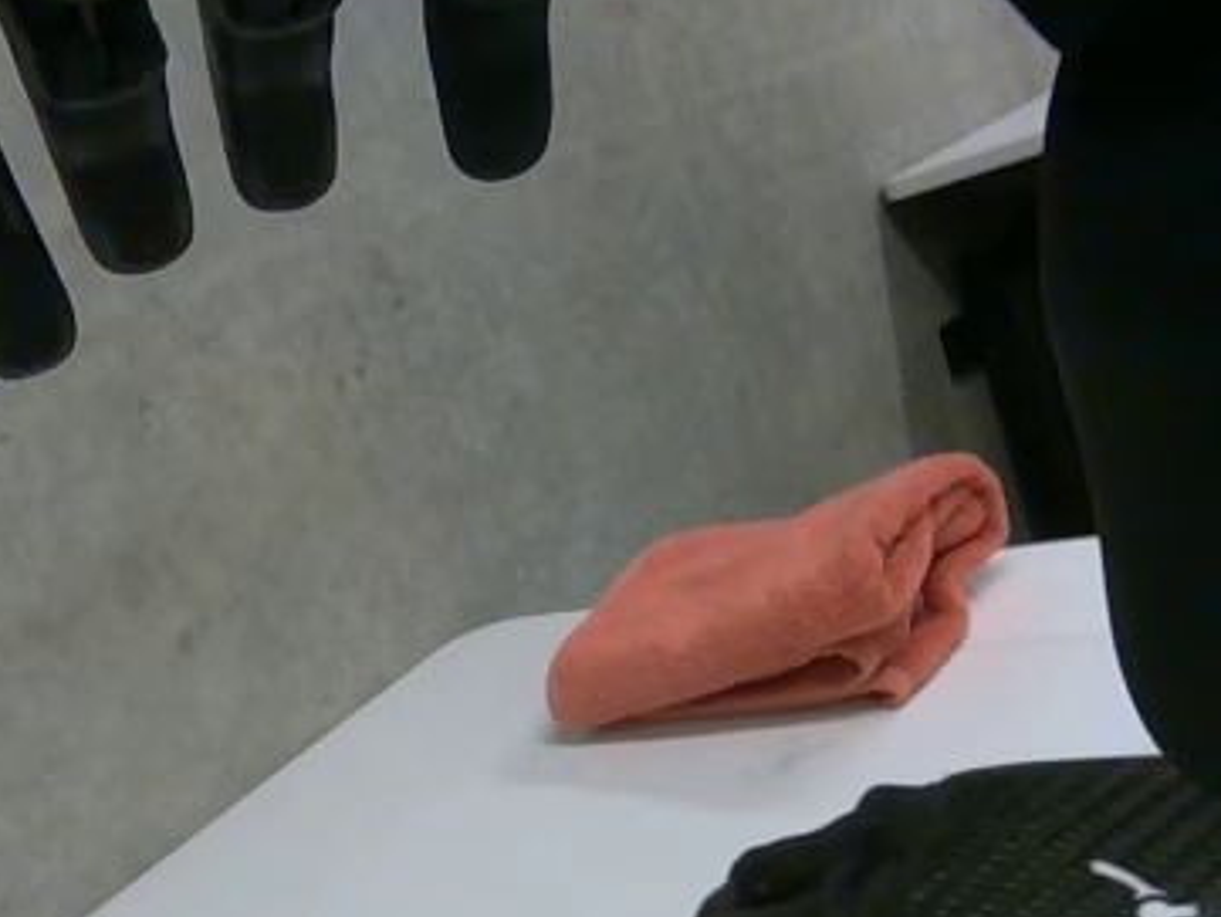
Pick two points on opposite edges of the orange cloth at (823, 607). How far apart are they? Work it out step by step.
Real size: about 24.3 cm
Edge pixels: (549, 693), (998, 553)
Apparent size = sqrt((998 - 549)^2 + (693 - 553)^2) = 470 px
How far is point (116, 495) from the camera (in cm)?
80.4
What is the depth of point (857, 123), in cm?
166.9
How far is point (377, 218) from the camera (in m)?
0.997
